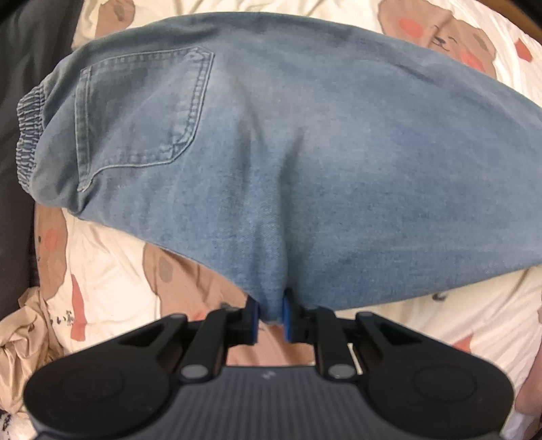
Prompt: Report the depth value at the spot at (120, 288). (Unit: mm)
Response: 267 millimetres.

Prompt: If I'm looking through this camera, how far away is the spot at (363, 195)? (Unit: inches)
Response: 6.2 inches.

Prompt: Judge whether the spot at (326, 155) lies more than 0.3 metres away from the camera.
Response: No.

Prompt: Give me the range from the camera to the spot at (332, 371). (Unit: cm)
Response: 6.2 centimetres.

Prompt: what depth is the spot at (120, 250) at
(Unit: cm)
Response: 26.2 centimetres.

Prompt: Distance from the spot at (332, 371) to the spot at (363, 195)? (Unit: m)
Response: 0.126 metres.

